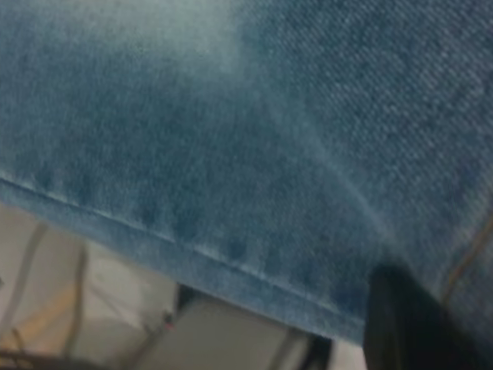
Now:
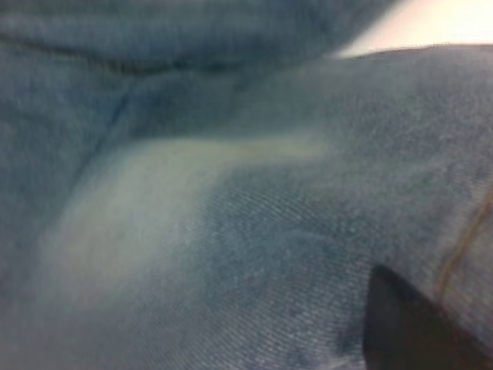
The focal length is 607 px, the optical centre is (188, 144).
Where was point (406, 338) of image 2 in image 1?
on the gripper
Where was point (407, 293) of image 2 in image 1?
on the gripper
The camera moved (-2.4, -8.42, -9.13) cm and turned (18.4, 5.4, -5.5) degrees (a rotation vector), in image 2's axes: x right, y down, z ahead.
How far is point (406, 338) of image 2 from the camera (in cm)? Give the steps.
Match in image 1: it moves with the camera, so can't triangulate
Depth by eye ≈ 9.5 cm
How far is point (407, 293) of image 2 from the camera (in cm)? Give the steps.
Match in image 1: it moves with the camera, so can't triangulate
Depth by eye ≈ 10.9 cm
